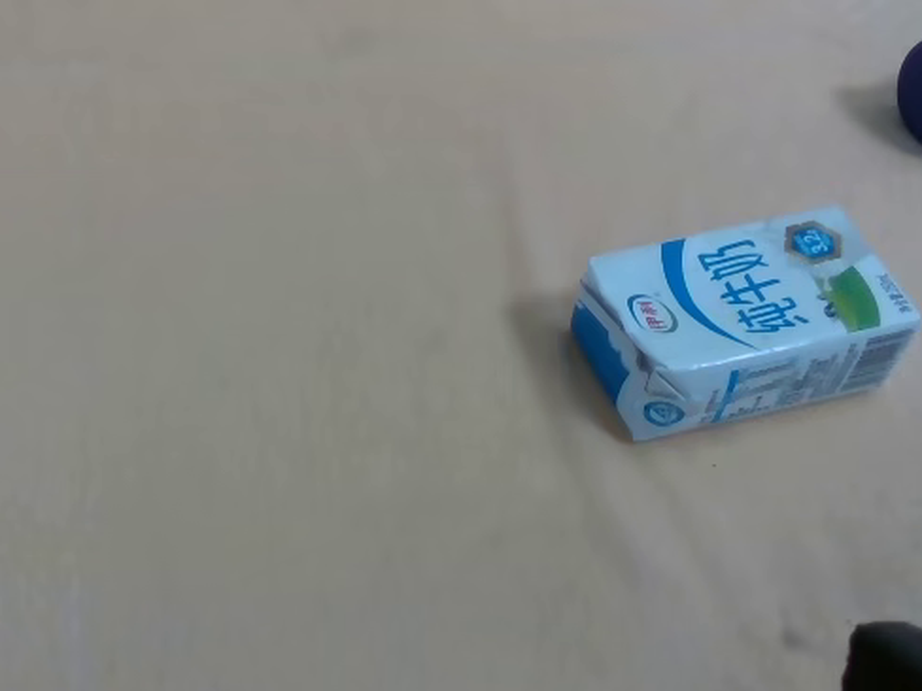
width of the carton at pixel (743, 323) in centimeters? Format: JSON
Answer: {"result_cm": 7.1}
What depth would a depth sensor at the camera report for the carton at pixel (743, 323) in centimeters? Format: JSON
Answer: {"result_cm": 42.1}
